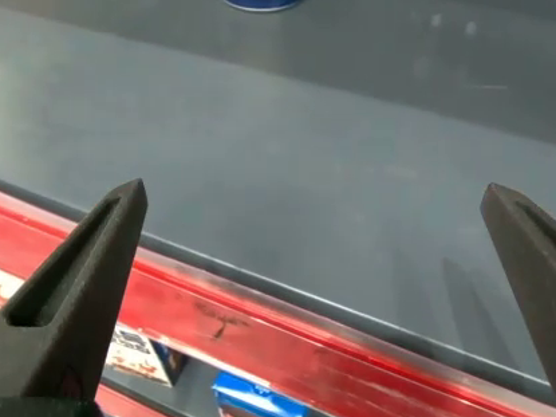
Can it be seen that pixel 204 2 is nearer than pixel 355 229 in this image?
No

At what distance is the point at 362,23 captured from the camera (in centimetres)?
26.7

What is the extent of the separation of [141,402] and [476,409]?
46.0 cm

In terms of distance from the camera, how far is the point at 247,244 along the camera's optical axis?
6.84 inches

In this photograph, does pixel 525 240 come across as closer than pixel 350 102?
Yes

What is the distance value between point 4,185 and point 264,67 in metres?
0.14

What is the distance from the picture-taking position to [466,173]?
0.19 metres

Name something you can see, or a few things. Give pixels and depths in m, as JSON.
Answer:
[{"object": "grey shelf", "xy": [302, 142], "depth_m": 0.207}]

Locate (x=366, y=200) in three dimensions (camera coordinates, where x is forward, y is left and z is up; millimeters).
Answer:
(185, -38, 3)

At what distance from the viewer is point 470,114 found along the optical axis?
0.705 ft

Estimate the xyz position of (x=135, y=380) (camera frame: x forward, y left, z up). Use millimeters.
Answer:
(510, 165, -200)

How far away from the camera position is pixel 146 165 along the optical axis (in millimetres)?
200

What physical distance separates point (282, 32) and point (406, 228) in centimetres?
15.2

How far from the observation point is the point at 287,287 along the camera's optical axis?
0.16 meters

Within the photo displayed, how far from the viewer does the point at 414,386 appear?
15.0cm

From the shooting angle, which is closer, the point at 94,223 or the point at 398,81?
the point at 94,223

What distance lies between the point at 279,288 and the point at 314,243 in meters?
0.02

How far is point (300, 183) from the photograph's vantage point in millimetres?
192
